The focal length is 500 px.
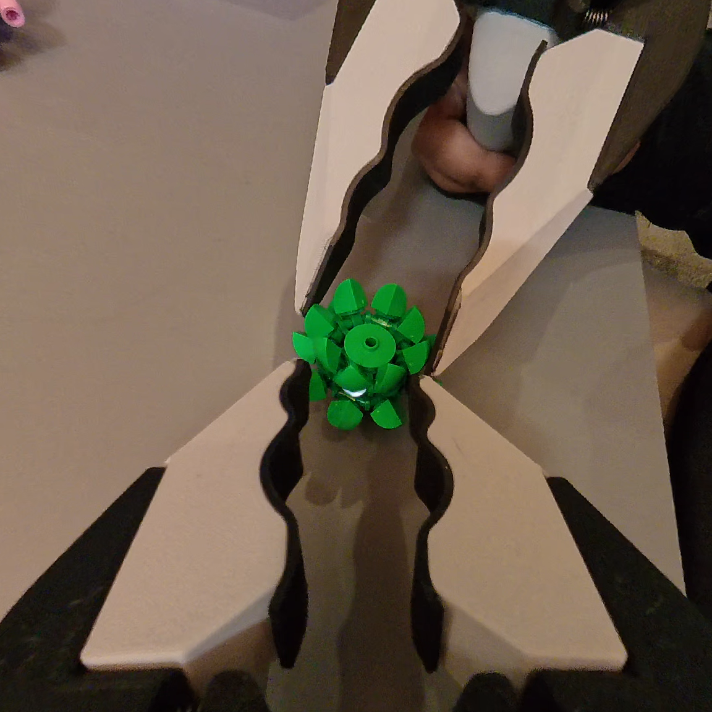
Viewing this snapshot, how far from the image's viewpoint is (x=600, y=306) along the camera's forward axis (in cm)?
23.7

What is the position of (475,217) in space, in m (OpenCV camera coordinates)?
(0.059, -0.064, 0.249)

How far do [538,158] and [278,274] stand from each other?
0.344 feet

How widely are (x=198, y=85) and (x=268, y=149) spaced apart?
47mm

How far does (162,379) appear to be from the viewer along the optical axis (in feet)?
0.563

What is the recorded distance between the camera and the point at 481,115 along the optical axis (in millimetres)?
182

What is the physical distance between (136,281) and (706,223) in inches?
11.33

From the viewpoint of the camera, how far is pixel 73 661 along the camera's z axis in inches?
2.32

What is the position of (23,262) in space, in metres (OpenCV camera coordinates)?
(-0.116, -0.030, 0.184)

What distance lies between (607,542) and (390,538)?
3.69 inches

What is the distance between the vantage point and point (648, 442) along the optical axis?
0.201 meters

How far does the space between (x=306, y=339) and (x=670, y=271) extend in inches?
11.36

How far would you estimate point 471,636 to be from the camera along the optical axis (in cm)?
6.3

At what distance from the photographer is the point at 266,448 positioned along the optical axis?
0.099 m

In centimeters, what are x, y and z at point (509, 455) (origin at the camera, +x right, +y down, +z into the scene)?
(3.1, 2.1, 9.7)

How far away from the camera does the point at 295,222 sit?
0.728ft

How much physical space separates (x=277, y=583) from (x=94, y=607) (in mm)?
25

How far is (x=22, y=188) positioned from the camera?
0.201 meters
